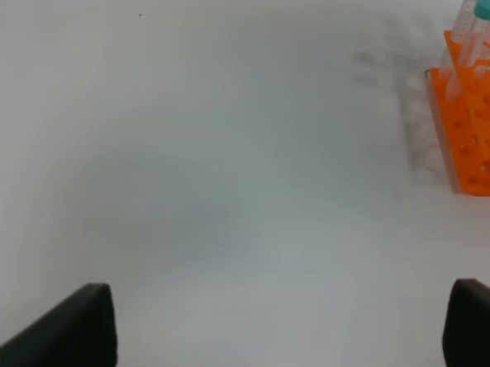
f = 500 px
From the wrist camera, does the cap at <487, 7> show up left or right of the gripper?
right
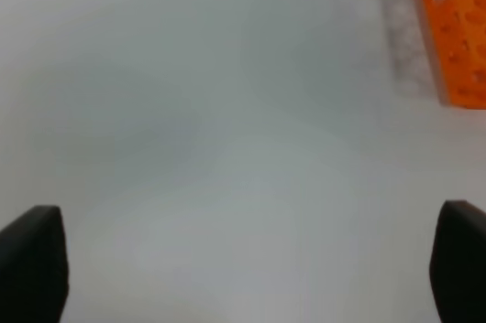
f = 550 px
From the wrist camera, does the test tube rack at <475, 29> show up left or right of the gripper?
right
